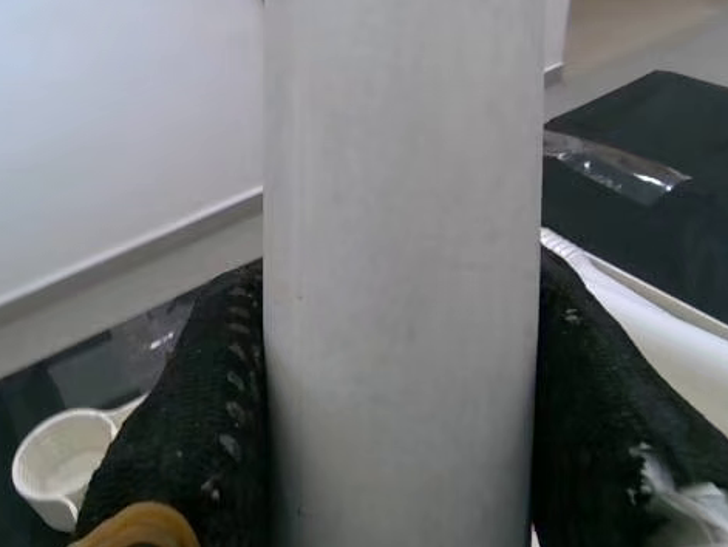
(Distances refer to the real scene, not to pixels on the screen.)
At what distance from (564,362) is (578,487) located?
0.53 inches

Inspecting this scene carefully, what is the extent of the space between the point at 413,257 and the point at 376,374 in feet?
0.04

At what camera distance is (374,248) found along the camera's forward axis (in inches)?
2.53

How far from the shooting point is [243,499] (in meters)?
0.06

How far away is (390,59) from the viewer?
61mm

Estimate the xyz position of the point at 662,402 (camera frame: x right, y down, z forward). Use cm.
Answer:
(2.9, 1.3, 6.3)

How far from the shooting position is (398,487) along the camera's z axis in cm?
6.9

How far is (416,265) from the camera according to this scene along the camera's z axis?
0.212ft

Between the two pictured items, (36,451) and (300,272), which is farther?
(36,451)

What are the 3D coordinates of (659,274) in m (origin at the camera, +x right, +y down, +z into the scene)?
(0.220, 0.000, 0.477)

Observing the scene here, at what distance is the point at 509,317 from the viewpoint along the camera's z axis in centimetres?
6.9

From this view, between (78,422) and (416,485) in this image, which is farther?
(78,422)

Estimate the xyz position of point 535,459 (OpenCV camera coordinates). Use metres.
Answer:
(0.020, 0.022, 0.075)

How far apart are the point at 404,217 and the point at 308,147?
13 millimetres

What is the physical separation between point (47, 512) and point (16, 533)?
3.0 cm

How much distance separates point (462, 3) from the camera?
61 millimetres

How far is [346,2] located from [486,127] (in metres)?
0.02

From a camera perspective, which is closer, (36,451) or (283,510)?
(283,510)

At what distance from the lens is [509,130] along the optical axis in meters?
0.07

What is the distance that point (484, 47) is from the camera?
0.205 feet

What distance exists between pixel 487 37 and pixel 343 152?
0.061ft
